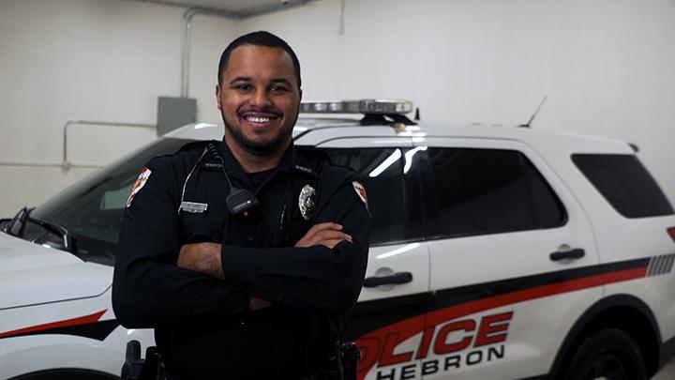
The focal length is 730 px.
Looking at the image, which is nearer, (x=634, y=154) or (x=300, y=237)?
(x=300, y=237)

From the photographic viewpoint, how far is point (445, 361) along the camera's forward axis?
2816 mm

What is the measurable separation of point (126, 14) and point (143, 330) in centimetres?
898

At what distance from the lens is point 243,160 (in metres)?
1.77

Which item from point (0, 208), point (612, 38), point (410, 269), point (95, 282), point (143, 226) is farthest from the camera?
point (0, 208)

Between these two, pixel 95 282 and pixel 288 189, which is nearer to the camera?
pixel 288 189

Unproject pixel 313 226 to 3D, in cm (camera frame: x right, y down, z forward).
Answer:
(-6, 9, 173)

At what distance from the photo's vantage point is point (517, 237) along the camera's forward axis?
3.06 metres

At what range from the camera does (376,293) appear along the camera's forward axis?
262cm

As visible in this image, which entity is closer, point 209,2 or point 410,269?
point 410,269

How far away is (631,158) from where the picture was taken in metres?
3.71

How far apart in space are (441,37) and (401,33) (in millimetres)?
651

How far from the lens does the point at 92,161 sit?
401 inches

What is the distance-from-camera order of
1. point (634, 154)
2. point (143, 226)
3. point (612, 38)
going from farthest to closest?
1. point (612, 38)
2. point (634, 154)
3. point (143, 226)

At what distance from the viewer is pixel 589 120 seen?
587 cm

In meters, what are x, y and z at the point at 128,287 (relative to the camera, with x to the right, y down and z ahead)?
(-0.45, 0.21, 1.59)

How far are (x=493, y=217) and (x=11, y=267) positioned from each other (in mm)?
1854

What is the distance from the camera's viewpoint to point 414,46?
25.0 ft

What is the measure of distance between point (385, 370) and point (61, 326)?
116 cm

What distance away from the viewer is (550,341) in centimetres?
310

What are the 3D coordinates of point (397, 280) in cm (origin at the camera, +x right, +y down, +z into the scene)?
(22, 33, 267)

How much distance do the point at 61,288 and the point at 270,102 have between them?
0.89 metres

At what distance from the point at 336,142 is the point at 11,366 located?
1.37m
